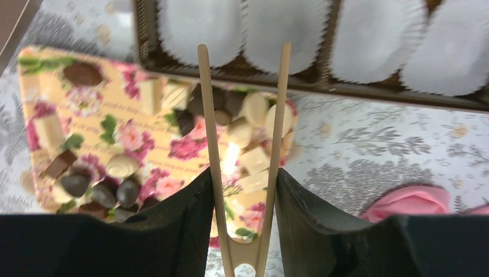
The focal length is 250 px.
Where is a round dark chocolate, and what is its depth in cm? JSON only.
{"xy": [75, 182], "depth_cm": 29.7}
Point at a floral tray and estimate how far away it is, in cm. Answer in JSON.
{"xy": [107, 130], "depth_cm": 28.8}
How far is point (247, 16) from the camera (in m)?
0.222
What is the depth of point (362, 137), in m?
0.278
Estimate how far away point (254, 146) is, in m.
0.281
